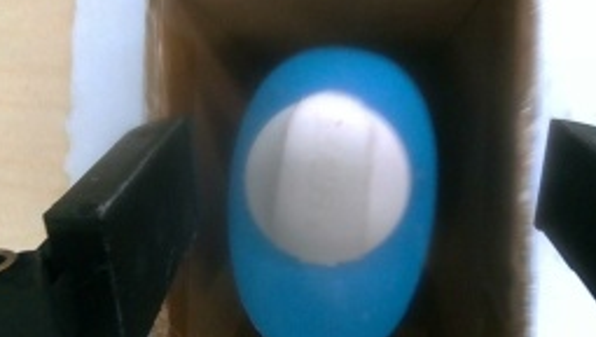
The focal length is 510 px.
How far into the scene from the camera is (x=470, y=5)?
0.157 m

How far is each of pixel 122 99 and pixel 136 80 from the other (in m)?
0.014

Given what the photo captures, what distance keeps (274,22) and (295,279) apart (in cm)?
8.4

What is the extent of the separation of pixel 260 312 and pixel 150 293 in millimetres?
45

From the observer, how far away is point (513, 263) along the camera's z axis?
12.7cm

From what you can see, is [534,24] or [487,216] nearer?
[534,24]

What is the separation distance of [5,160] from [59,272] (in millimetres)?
297

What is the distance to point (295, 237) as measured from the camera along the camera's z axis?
9.9 centimetres

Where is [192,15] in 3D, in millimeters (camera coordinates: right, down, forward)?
(-31, -45, 146)

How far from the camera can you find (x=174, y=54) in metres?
0.136

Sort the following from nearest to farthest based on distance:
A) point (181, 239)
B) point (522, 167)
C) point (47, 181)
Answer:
point (181, 239)
point (522, 167)
point (47, 181)

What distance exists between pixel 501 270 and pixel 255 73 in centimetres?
12.0

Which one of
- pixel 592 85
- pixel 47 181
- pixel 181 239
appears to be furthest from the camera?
pixel 47 181

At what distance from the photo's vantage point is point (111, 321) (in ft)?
0.249

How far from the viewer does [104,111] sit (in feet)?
1.026

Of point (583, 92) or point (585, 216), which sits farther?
point (583, 92)

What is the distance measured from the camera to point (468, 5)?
6.19 inches

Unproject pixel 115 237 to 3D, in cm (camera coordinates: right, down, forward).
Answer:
(-2.5, 1.0, 7.3)

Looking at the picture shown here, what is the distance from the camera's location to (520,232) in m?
0.121

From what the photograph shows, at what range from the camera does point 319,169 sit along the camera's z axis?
94 mm

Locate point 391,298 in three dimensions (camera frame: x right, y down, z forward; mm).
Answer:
(23, 31, 126)

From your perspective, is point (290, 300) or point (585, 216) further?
point (290, 300)

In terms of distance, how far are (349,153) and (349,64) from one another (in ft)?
0.125
